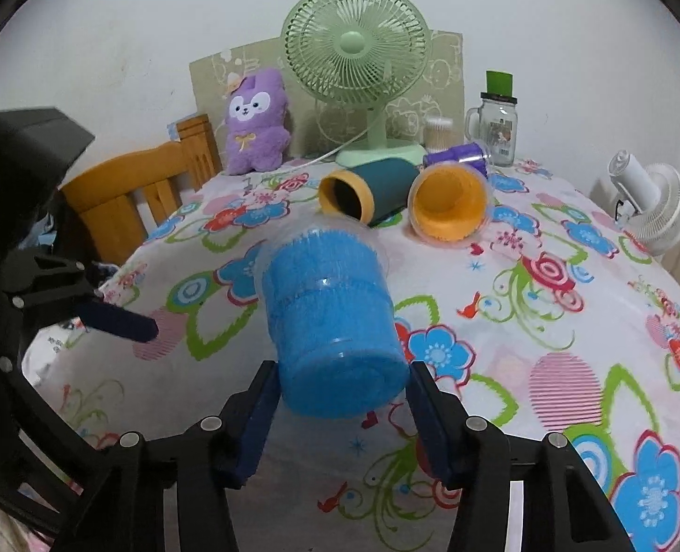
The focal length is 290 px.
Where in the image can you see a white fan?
(649, 199)

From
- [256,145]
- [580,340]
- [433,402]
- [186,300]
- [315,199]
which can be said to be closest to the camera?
[433,402]

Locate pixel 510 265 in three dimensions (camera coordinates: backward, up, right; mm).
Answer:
(-216, 11, 146)

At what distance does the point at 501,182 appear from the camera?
38.0 centimetres

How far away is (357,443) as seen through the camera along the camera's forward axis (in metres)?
0.121

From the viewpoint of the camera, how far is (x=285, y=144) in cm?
51.6

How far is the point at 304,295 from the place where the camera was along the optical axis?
11.4cm

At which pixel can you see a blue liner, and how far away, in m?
(331, 330), 0.101 m

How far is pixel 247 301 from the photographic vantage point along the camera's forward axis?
21.5cm

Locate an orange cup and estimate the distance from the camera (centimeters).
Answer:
(448, 204), 28.9 centimeters

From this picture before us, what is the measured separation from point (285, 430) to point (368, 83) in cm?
41.9

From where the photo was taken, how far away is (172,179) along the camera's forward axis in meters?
0.607

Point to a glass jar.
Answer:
(497, 125)

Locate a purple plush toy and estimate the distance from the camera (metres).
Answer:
(256, 125), 0.475 metres

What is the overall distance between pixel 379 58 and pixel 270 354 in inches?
15.29

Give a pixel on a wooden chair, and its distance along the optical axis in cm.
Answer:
(117, 218), 64.9 cm

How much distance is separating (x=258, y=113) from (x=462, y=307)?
49.6cm

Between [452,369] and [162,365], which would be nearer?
[452,369]

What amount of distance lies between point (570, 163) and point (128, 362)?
0.948 metres

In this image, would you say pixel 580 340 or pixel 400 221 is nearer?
pixel 580 340

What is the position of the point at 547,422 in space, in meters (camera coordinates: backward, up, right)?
(-0.109, -0.076, 0.111)

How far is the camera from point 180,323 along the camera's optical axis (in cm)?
20.3

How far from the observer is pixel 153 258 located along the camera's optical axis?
298mm
